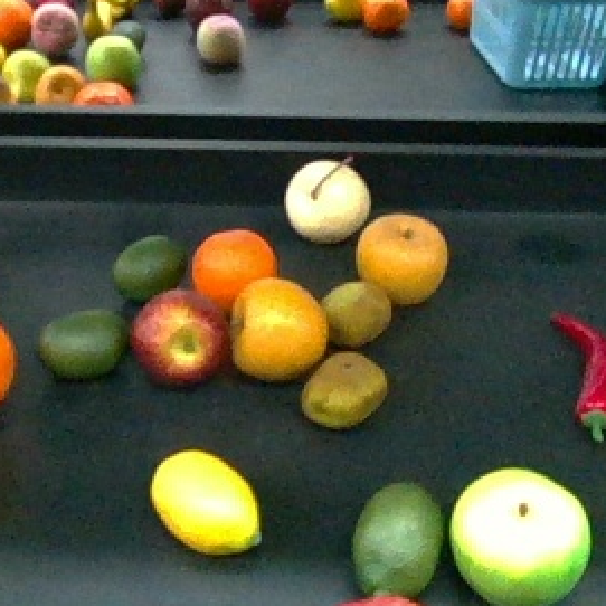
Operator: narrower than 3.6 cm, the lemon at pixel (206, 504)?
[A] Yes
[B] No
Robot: [B]
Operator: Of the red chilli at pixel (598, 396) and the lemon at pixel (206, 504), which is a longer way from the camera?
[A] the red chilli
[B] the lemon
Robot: [A]
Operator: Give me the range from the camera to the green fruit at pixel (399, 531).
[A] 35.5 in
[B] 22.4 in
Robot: [B]
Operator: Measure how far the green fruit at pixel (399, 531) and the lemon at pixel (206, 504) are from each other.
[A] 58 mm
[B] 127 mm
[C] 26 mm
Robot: [B]
